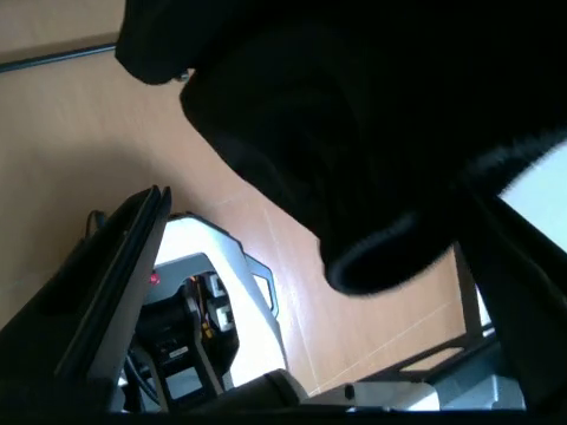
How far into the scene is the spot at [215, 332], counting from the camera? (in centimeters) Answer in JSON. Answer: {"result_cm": 104.8}
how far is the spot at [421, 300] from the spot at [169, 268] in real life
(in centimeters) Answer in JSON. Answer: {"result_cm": 117.2}
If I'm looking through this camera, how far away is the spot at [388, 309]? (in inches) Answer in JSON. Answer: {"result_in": 62.7}
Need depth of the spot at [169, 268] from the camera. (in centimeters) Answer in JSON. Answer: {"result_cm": 93.0}
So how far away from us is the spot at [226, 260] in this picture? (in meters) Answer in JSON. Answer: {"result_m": 0.986}
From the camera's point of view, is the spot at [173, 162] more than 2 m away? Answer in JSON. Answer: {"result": false}
